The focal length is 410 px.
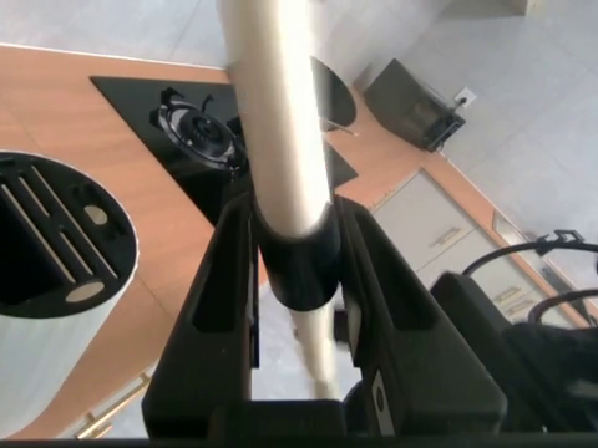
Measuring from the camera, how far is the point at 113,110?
28.43 inches

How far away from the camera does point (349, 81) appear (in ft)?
5.923

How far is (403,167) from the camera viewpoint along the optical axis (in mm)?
1525

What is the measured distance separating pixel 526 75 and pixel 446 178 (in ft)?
1.755

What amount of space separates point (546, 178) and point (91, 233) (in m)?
1.943

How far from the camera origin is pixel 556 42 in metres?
1.701

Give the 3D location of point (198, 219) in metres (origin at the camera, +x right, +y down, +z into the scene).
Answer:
(-0.173, -0.007, 0.687)

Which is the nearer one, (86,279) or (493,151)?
(86,279)

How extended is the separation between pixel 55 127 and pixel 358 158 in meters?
0.911

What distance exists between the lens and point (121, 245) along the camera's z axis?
0.288m

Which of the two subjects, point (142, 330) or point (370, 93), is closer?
point (142, 330)

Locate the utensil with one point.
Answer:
(275, 112)

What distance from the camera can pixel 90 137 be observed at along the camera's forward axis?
2.078 ft

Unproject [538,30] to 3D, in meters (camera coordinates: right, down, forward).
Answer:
(0.968, -0.785, 1.718)

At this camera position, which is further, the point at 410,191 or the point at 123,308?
the point at 410,191

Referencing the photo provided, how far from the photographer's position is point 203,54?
1.075 m

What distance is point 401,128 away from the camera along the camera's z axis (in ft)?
5.710

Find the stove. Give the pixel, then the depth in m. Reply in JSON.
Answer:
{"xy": [198, 126], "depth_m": 0.847}

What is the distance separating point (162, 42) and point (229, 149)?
319 millimetres
